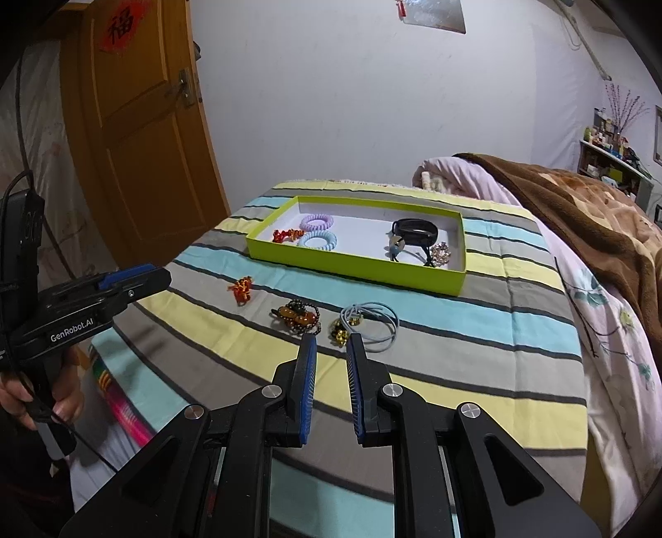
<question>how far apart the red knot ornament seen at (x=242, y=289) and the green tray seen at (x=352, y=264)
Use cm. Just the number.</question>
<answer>13.0</answer>
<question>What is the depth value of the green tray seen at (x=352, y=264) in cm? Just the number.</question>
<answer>28.5</answer>
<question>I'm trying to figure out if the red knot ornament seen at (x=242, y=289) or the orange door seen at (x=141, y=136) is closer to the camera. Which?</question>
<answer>red knot ornament</answer>
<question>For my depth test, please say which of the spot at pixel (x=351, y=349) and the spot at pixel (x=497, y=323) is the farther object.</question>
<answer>spot at pixel (x=497, y=323)</answer>
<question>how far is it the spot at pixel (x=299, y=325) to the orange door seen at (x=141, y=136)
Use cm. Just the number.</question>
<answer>127.6</answer>
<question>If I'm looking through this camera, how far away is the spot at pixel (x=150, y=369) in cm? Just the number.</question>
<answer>21.4</answer>
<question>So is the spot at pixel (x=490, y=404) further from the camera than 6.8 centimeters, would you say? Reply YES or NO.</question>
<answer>YES</answer>
